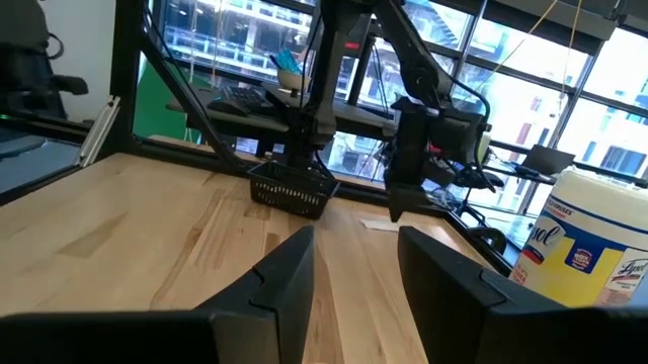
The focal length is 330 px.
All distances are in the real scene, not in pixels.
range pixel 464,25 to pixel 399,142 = 359.8 cm.
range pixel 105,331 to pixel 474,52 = 412.9 cm.
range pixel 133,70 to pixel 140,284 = 47.1 cm.
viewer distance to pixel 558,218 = 35.0 cm.
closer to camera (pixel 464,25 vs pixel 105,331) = Pixel 105,331.
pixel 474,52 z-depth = 356.1 cm.
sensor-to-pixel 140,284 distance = 32.7 cm.
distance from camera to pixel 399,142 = 55.0 cm.
